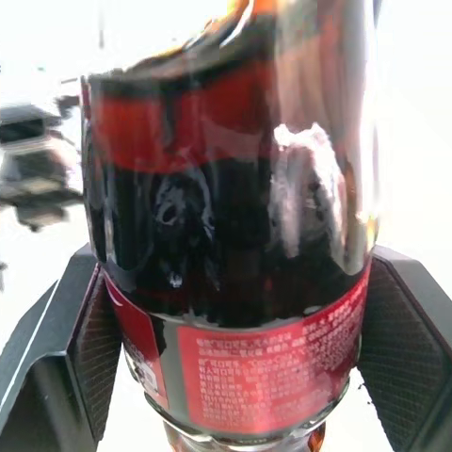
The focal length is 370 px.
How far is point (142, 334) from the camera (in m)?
0.064
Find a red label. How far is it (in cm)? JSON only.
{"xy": [253, 383], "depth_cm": 6.0}
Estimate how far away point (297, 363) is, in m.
0.061
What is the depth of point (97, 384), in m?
0.068
